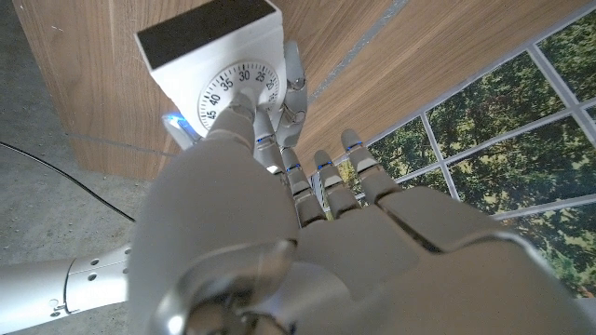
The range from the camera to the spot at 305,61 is 40 centimeters.
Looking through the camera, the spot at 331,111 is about 53 centimeters away.
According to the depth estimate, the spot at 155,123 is 53 centimeters from the camera.
